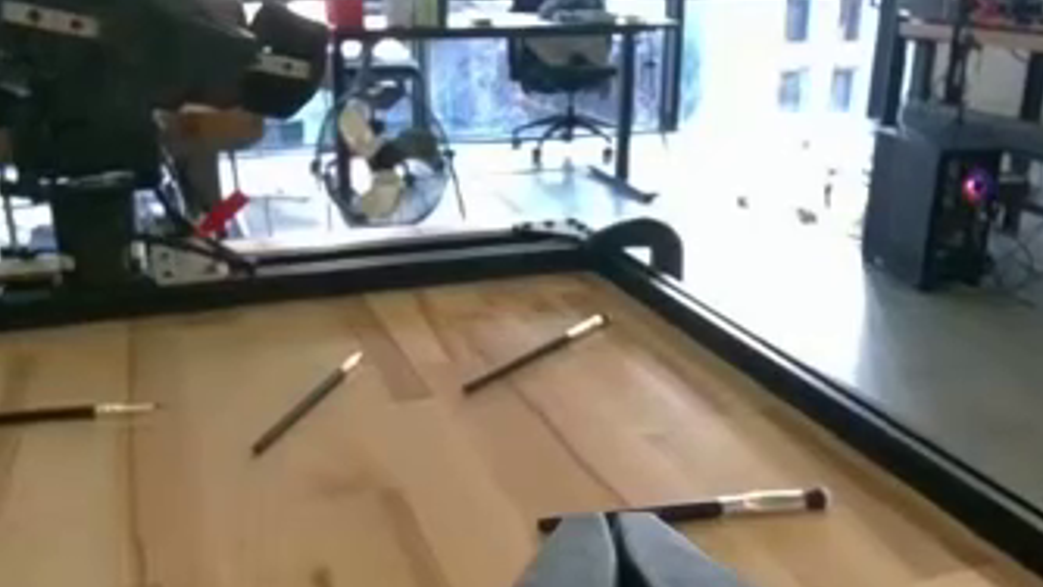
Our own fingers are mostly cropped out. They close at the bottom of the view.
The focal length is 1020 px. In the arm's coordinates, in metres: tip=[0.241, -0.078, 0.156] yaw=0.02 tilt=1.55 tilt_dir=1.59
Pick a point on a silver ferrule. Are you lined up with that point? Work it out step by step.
Silver ferrule: at (769, 498)
Spot straight below the gripper: below the image
Error right in the image ≈ 0.097 m
Error up in the image ≈ 0.326 m
Image right, in the arm's axes = (cos(yaw), sin(yaw)) = (cos(0.02), sin(0.02)) = (1.000, 0.020)
Image up, in the arm's axes = (-sin(yaw), cos(yaw)) = (-0.020, 1.000)
Move = error right * image right + error up * image up = 0.097 * (1.000, 0.020) + 0.326 * (-0.020, 1.000) = (0.090, 0.328) m
Target = tip + move = (0.241, -0.078) + (0.090, 0.328) = (0.331, 0.250) m
Distance to move = sqrt(0.090^2 + 0.328^2) = 0.340 m
Lined up (within 0.02 m)? 0.340 >= 0.02, so no
